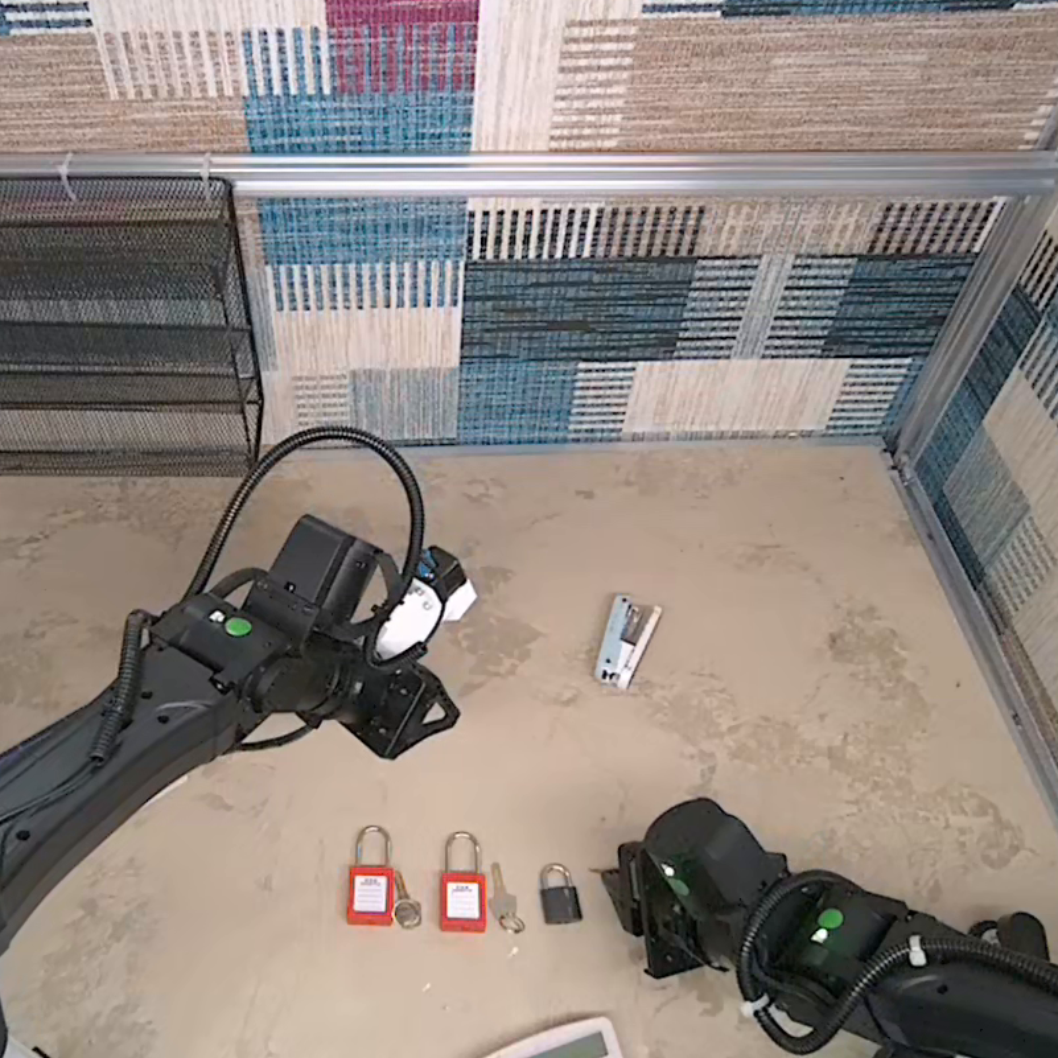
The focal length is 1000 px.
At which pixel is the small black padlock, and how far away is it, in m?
(562, 902), 0.882 m
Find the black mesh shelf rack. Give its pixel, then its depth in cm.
(64, 326), 113.2 cm
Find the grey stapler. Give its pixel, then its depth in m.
(632, 625), 1.047 m
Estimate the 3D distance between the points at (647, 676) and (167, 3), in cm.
77.3
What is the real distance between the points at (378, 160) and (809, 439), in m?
0.669
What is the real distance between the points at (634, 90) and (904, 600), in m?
0.613
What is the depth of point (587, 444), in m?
1.279
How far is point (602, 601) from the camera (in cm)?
107.6
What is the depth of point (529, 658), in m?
1.050
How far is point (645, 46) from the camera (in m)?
0.908
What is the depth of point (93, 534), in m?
1.163
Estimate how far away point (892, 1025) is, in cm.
58.6
